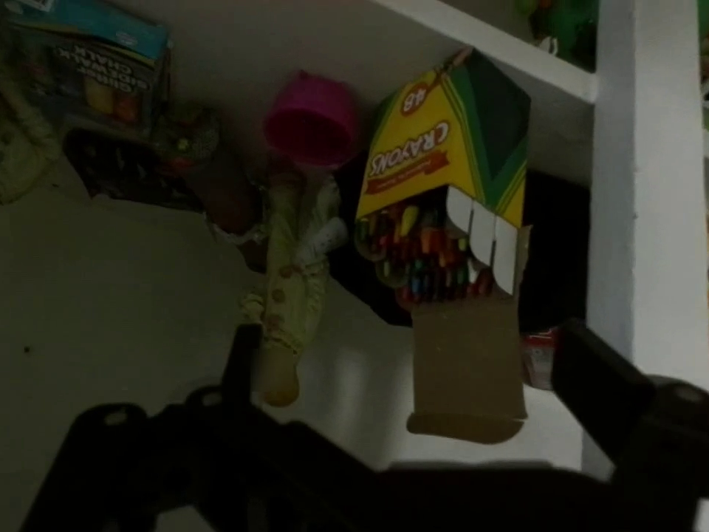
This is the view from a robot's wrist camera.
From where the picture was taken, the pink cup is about 0.352 m away.
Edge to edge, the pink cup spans 0.054 m.
